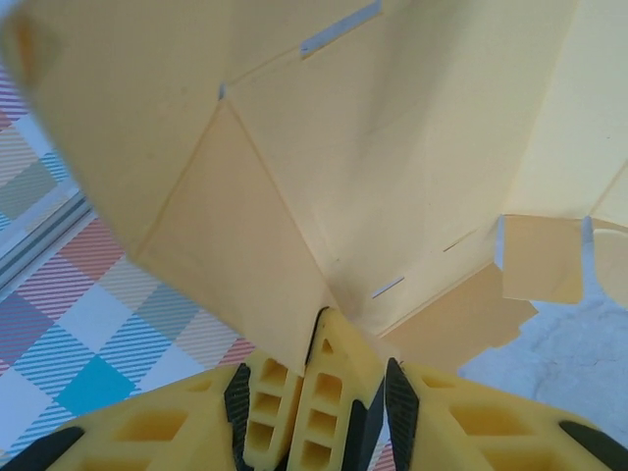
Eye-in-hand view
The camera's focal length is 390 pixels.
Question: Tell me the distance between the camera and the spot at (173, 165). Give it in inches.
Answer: 2.9 inches

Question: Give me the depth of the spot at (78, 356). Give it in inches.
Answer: 25.2 inches

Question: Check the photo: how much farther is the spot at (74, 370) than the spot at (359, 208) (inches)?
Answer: 19.3 inches

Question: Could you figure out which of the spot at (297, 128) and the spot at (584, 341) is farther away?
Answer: the spot at (584, 341)

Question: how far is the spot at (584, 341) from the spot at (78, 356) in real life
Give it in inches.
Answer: 27.6 inches

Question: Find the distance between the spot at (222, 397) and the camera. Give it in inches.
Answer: 2.8 inches

